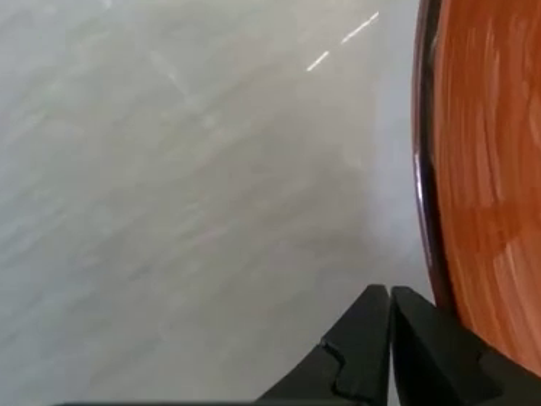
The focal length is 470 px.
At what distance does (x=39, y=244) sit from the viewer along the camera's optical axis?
0.373ft

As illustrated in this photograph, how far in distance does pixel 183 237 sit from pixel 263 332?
0.097ft

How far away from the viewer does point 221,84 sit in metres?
0.112

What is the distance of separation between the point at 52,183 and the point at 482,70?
104mm

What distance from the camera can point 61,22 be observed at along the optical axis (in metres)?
0.112

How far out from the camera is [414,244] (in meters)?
0.113

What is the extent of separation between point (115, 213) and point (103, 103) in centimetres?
2.5

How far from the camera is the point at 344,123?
11.2 centimetres

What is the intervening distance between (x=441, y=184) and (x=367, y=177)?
19 millimetres

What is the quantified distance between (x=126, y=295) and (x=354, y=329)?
59mm

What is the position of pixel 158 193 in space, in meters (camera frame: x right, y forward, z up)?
(-0.025, 0.113, 0.002)

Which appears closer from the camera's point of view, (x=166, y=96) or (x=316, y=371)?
(x=316, y=371)

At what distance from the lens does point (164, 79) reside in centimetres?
11.2

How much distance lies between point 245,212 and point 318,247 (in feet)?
0.063

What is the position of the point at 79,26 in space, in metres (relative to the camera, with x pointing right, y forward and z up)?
(-0.041, 0.112, 0.038)

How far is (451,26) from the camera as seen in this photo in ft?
0.362

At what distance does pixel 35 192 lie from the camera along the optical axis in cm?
11.3

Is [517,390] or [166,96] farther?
[166,96]

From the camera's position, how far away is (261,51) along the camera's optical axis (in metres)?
0.112

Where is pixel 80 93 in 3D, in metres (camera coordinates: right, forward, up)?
(-0.041, 0.113, 0.024)

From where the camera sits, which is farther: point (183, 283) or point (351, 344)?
point (183, 283)
